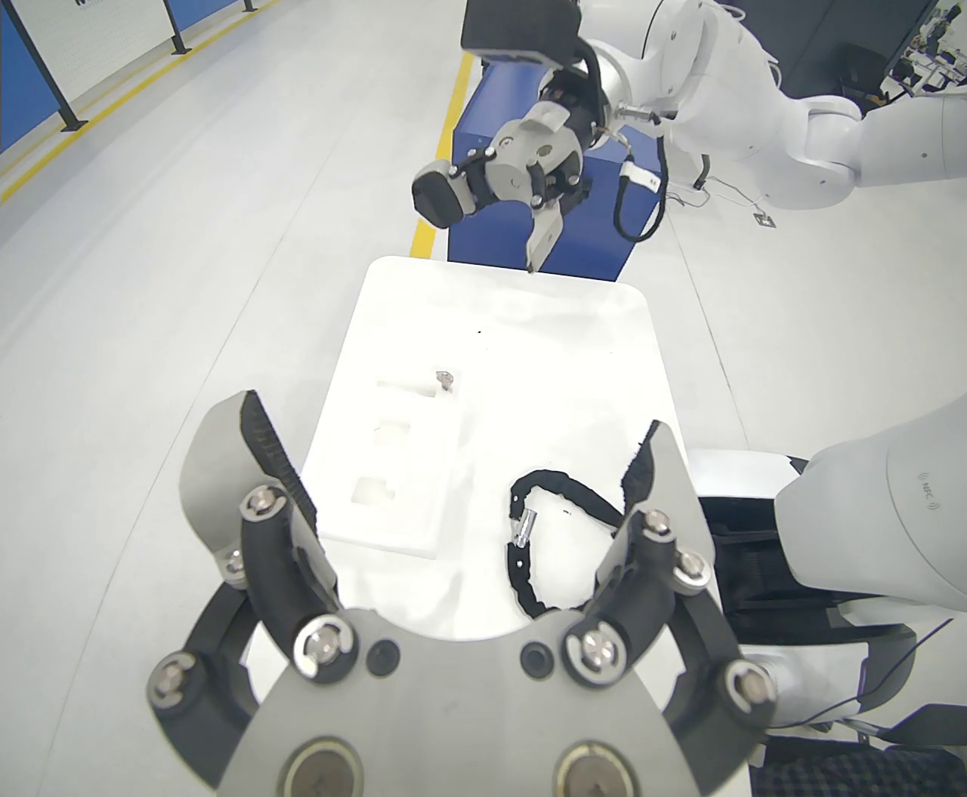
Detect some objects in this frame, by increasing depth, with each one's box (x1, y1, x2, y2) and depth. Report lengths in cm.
1. small metal part: [555, 743, 635, 797], 4.7 cm
2. small metal part: [280, 738, 363, 797], 4.7 cm
3. small metal part: [564, 622, 626, 686], 5.6 cm
4. small metal part: [147, 651, 196, 709], 5.6 cm
5. small metal part: [366, 639, 400, 678], 5.8 cm
6. small metal part: [292, 615, 355, 679], 5.9 cm
7. small metal part: [520, 642, 555, 680], 5.9 cm
8. small metal part: [724, 660, 777, 713], 6.0 cm
9. small metal part: [672, 548, 712, 595], 7.7 cm
10. small metal part: [239, 485, 286, 522], 8.2 cm
11. small metal part: [644, 509, 670, 536], 8.4 cm
12. small metal part: [511, 508, 537, 548], 47.4 cm

